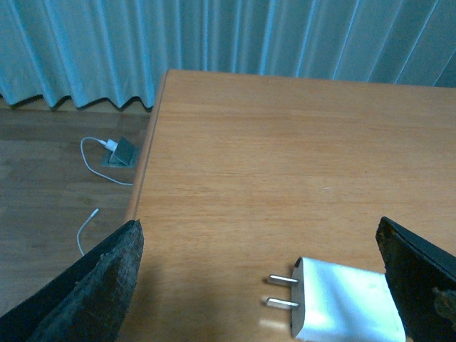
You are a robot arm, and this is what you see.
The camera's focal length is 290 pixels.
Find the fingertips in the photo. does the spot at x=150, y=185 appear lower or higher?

higher

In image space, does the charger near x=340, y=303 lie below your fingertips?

yes

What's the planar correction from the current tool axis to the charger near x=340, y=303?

47 mm to the right and 56 mm down

